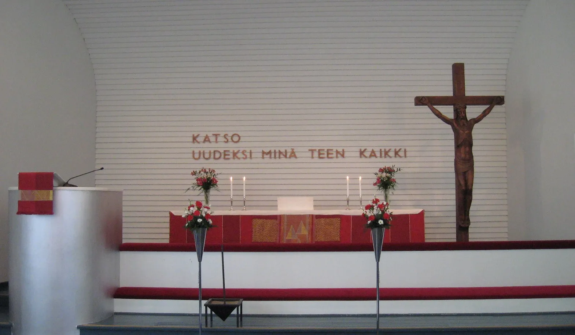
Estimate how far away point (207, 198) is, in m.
6.34
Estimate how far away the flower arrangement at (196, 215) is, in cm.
368.4
